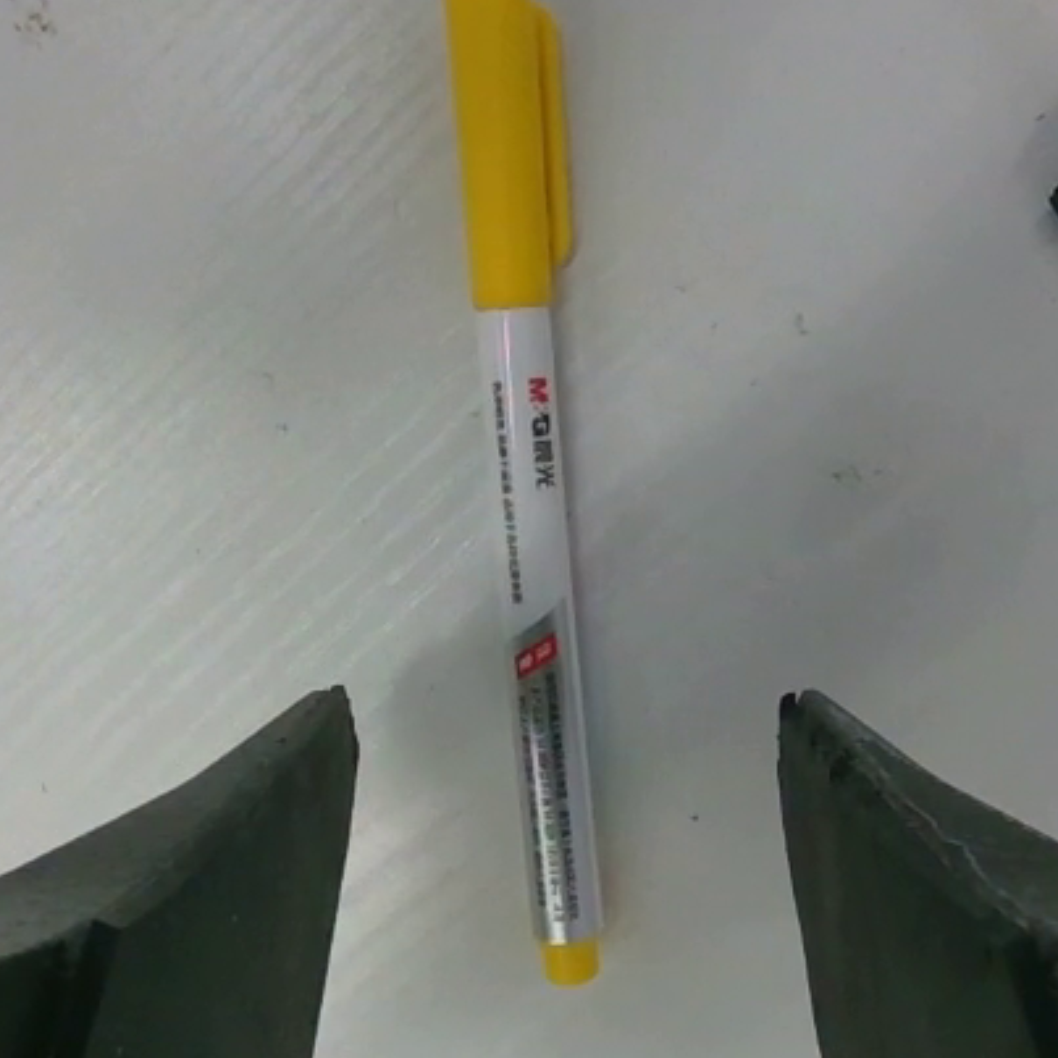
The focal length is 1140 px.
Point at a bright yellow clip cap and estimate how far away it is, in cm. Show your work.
Position in the image: (510, 101)
Edge pixels: (460, 144), (565, 134)
Size in pixels = √((565 - 460)² + (144 - 134)²) = 105 px
Physical size ≈ 1.4 cm
Depth = focal length · physical size / size in pixels = 1140 · 1.4 / 105 = 15.2 cm
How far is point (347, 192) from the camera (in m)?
0.155
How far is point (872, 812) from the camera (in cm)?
10.4
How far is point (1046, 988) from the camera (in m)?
0.066
